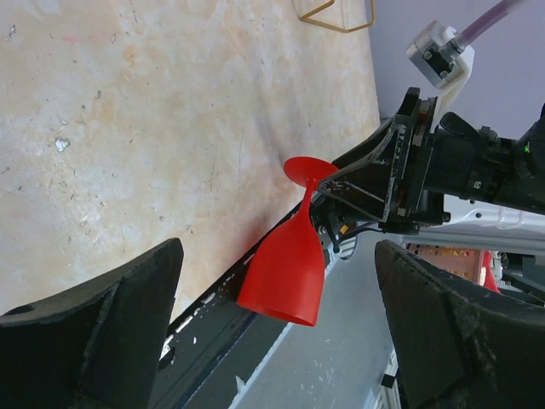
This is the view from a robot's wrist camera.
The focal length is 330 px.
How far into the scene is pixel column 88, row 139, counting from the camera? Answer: 22.2 centimetres, roughly.
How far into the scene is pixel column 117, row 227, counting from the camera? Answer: 24.0 centimetres, roughly.
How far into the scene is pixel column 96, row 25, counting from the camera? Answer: 22.3 centimetres, roughly.
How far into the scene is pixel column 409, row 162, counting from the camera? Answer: 28.1 centimetres, roughly.
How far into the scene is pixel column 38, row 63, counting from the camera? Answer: 19.6 centimetres, roughly.
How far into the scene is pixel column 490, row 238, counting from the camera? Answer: 72.9 centimetres, roughly.
